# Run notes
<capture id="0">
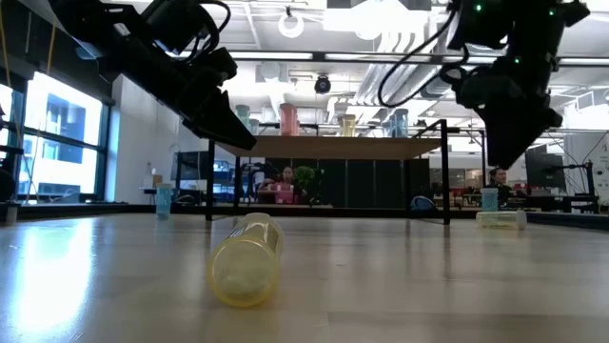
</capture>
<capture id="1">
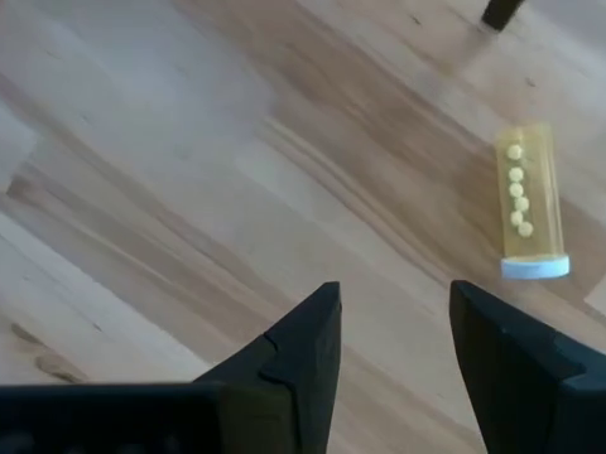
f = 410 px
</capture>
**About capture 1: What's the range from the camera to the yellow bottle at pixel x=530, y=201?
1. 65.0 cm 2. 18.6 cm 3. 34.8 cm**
2

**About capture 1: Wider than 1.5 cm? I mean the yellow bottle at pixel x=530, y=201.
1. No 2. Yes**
2

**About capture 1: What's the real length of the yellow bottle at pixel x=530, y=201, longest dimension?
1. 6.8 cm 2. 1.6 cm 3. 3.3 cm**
1

